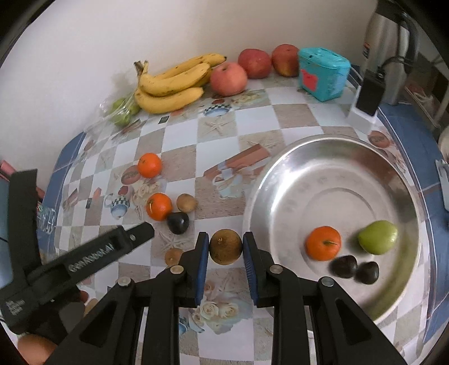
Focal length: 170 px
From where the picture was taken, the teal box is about 19.2 centimetres away.
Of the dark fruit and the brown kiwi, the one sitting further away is the dark fruit.
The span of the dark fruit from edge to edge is 2.8 centimetres.
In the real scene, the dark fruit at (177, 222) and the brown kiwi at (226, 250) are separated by 10.2 centimetres, point to point.
